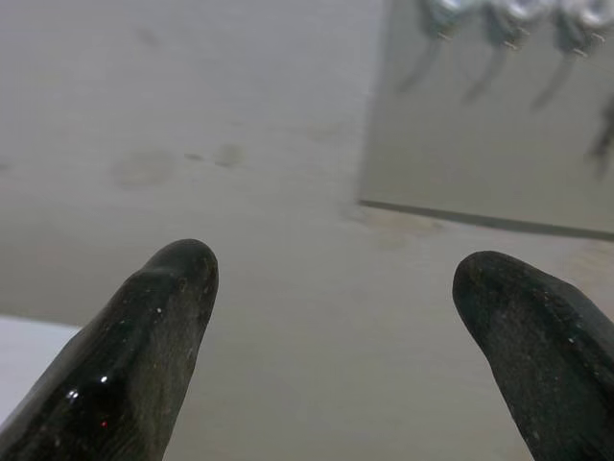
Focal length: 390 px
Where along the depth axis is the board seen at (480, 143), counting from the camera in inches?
15.0

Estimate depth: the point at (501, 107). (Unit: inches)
14.5

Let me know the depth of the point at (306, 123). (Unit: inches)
15.5

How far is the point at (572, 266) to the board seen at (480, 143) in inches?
6.8

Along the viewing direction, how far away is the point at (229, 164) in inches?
16.2

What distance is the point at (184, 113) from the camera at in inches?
15.7

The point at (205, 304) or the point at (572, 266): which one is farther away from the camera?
point at (572, 266)

